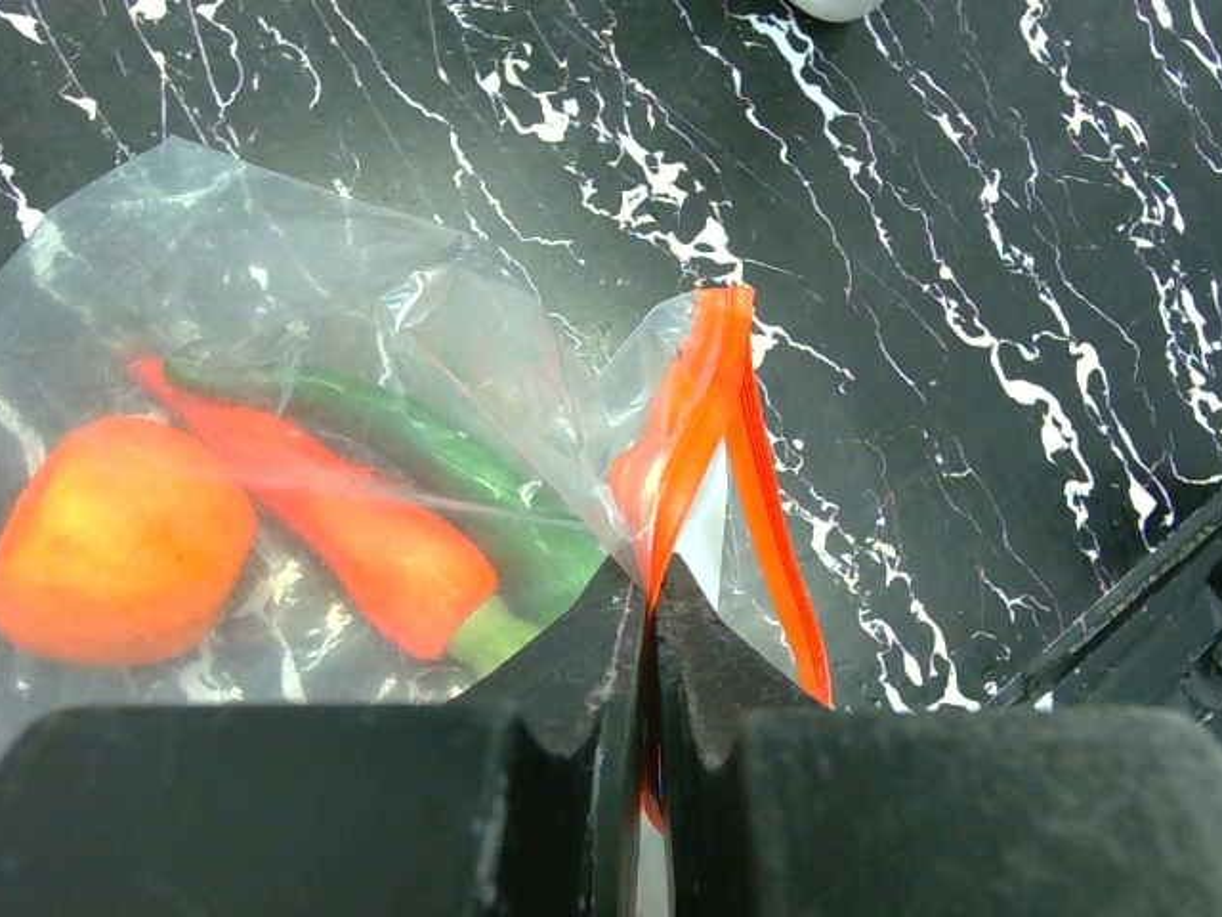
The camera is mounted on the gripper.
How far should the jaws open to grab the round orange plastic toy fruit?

7.2cm

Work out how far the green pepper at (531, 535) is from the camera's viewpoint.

28.8cm

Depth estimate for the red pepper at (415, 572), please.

28.2cm

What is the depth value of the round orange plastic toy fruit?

26.7cm

